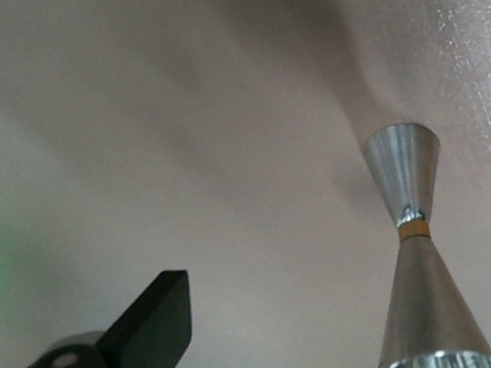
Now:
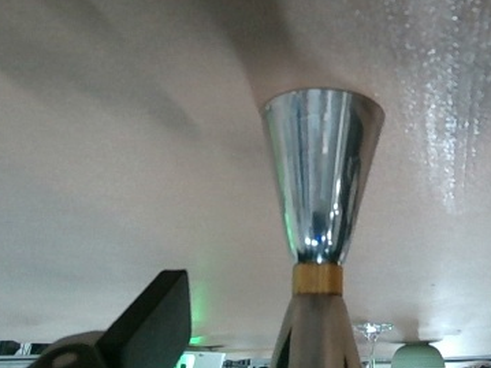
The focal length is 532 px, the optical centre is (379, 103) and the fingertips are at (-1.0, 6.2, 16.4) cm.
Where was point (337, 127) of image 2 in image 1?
[409, 143]
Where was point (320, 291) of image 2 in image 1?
[415, 233]
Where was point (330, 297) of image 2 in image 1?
[422, 237]
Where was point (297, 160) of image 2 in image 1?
[389, 168]
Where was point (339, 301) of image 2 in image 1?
[430, 242]
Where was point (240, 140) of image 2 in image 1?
[354, 182]
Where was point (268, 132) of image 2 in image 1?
[370, 163]
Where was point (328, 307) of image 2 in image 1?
[422, 244]
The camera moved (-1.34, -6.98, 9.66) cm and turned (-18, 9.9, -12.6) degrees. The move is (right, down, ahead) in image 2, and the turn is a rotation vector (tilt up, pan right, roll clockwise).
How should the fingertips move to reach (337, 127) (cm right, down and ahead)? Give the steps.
Match in image 1: (409, 143)
Lens distortion: small
Without the rotation = (409, 143) rotated by (18, -9.9, 12.6) degrees = (325, -31)
Parallax in y = -31 - 127 = -158 px
Pixels from centre = -31 - 103 = -134 px
Depth = (focal length * move down - pixels from centre * move ahead) / parallax = (532 * (-6.98) - (-134) * 9.66) / (-158) = (-3713.36 - (-1294.44)) / (-158) = -2418.92 / (-158) = 15.3 cm
Right of the camera = (x - centre x) * depth / focal length = (337 - 379) * 15.3 / 532 = -1.2 cm
Down from the camera = (y - centre y) * depth / focal length = (127 - 103) * 15.3 / 532 = 0.7 cm
Offset = (right, down, depth) - fingertips = (-1.2, 0.7, 15.3) - (-1.0, 6.2, 16.4) = (-0.2, -5.5, -1.1) cm
Would the fingertips close on that exact spot? no
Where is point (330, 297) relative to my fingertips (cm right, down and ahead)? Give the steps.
Match in image 1: (422, 237)
Lens distortion: small
Without the rotation = (422, 237) rotated by (18, -9.9, 12.6) degrees = (319, 64)
Parallax in y = 64 - 297 = -233 px
Pixels from centre = 64 - 103 = -39 px
Depth = (focal length * move down - pixels from centre * move ahead) / parallax = (532 * (-6.98) - (-39) * 9.66) / (-233) = (-3713.36 - (-376.74)) / (-233) = -3336.62 / (-233) = 14.3 cm
Right of the camera = (x - centre x) * depth / focal length = (330 - 379) * 14.3 / 532 = -1.3 cm
Down from the camera = (y - centre y) * depth / focal length = (297 - 103) * 14.3 / 532 = 5.2 cm
Offset = (right, down, depth) - fingertips = (-1.3, 5.2, 14.3) - (-1.0, 6.2, 16.4) = (-0.3, -1.0, -2.1) cm
Would the fingertips close on that exact spot? maybe
